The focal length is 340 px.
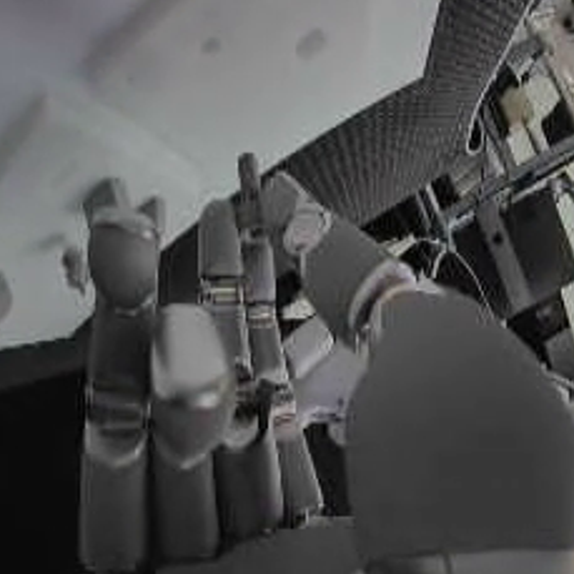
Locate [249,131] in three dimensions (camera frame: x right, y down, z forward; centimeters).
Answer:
(-2.3, -7.5, 19.7)

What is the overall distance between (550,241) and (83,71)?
1.25m

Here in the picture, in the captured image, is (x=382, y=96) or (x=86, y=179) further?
(x=382, y=96)

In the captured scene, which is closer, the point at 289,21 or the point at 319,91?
the point at 289,21

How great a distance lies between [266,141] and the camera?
0.22m

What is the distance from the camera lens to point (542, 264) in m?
0.92

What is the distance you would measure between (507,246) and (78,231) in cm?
112.3

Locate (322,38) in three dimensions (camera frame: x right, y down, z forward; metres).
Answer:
(0.015, -0.099, 0.152)

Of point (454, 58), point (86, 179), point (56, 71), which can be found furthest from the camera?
point (454, 58)

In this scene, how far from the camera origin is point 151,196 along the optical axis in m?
0.19

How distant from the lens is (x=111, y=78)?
11.4 cm

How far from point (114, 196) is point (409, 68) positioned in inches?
7.99

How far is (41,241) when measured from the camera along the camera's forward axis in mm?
169

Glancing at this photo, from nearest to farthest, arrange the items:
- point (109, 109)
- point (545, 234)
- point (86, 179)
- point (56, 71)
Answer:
point (56, 71) → point (109, 109) → point (86, 179) → point (545, 234)

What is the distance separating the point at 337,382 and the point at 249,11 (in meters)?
0.28

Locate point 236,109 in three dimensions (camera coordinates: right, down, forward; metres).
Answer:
(-0.028, -0.076, 0.173)

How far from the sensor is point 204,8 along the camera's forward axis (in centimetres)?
10.9

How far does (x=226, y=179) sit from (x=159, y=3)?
0.457 feet

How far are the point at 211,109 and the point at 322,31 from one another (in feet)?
0.20

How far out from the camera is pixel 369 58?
184 millimetres

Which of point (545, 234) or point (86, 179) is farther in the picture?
point (545, 234)

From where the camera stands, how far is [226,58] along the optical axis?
0.14 metres

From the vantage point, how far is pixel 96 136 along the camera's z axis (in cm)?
13.4
